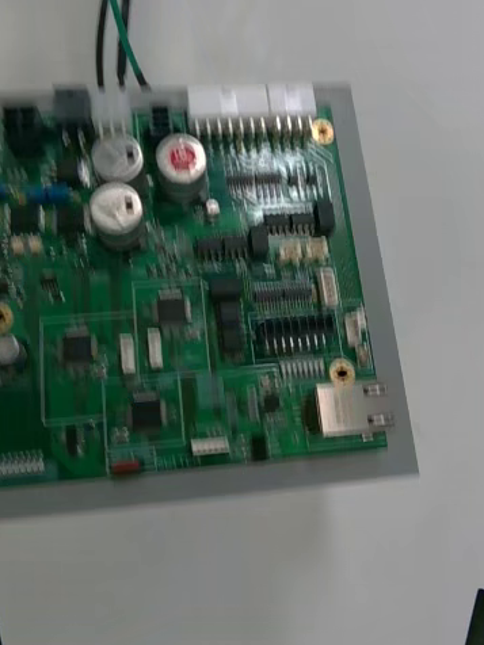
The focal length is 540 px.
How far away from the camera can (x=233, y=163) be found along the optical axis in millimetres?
211

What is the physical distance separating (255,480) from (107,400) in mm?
57

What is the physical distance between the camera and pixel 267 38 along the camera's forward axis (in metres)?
0.41

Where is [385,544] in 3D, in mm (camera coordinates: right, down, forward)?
(84, 130, 305)

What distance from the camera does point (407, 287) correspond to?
35.4 cm

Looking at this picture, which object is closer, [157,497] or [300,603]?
[157,497]

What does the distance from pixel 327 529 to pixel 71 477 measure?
18.3 cm

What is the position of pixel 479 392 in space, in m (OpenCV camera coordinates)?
(0.150, 0.044, 0.336)

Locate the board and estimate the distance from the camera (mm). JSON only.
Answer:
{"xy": [179, 304], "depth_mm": 194}

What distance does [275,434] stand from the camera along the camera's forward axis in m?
0.18

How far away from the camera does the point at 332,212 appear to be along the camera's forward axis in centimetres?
20.6

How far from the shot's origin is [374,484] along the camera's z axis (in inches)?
12.39

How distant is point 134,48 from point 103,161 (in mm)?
252

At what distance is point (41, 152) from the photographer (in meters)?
0.20

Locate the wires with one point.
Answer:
(121, 31)

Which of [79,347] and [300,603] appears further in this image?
[300,603]

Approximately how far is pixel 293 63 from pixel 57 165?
266mm

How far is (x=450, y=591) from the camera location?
29.7cm

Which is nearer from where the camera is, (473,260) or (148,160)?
(148,160)
